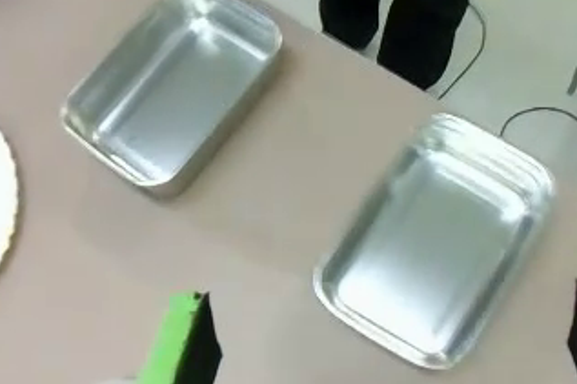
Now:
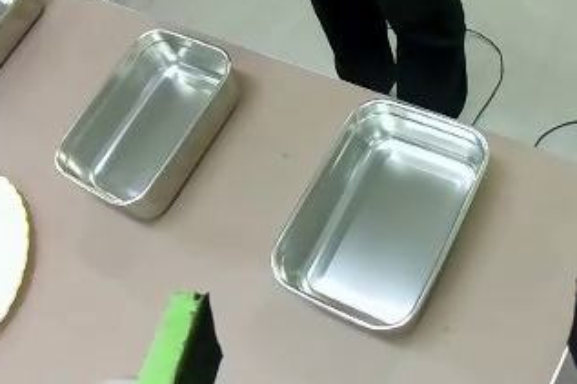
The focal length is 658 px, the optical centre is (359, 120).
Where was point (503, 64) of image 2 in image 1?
[485, 37]
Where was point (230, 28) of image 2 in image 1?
out of view
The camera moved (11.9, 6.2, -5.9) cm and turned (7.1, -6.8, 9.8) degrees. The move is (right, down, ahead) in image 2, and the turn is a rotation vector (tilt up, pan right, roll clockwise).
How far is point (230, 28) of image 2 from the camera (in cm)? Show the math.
Same point in image 1: out of view, so can't triangulate
Depth by eye ~ 199.0 cm
